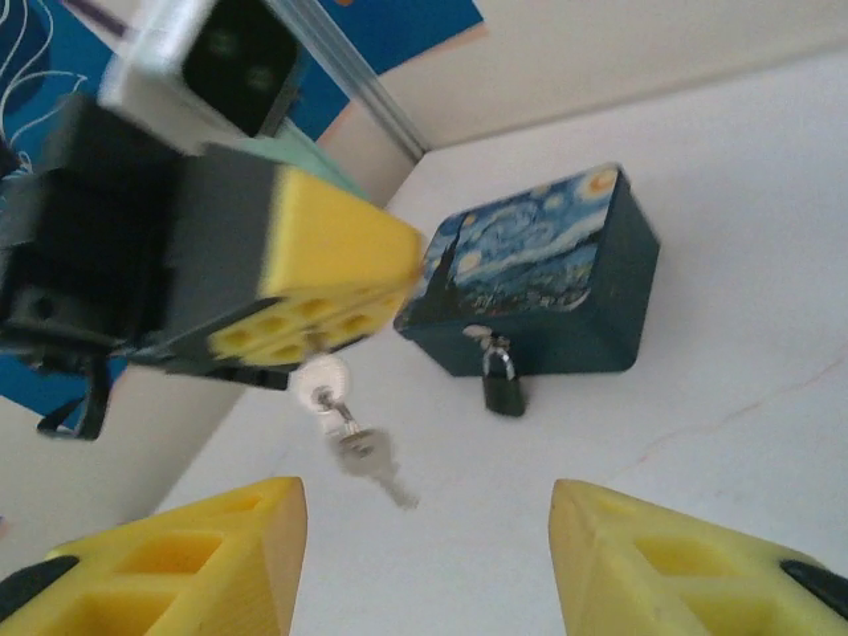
Prompt: Loading items starting from the right side of the image, is the small dark padlock seen at column 501, row 388 loaded before or after the silver key seen at column 361, row 453?
Response: before

Prompt: To get the silver key seen at column 361, row 453 sharp after focusing on the small dark padlock seen at column 501, row 388, would the focus have to move farther out?
Response: no

Prompt: Suppose a laser rangefinder on the camera measures both. Which reflection returns later, the silver key seen at column 361, row 453 or the small dark padlock seen at column 501, row 388?
Response: the small dark padlock

Prompt: Going to the small dark padlock seen at column 501, row 388 after the silver key seen at column 361, row 453, would the gripper head right or left?
Response: right

